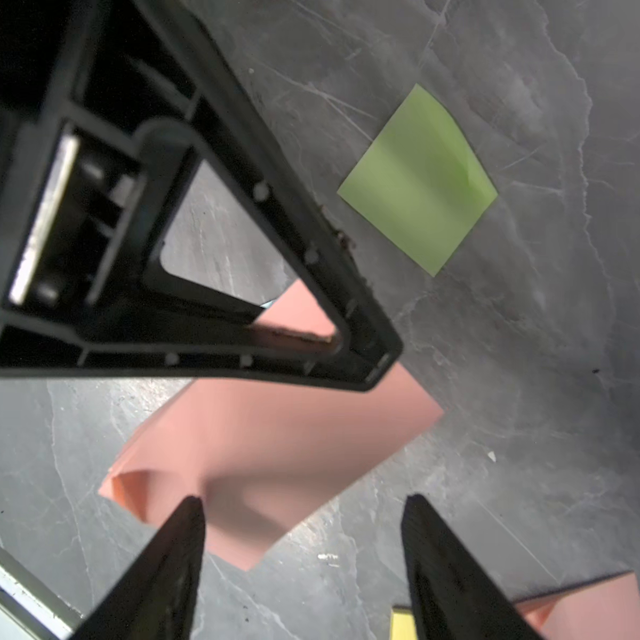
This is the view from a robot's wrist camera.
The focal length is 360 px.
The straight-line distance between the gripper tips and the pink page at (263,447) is 20 millimeters.
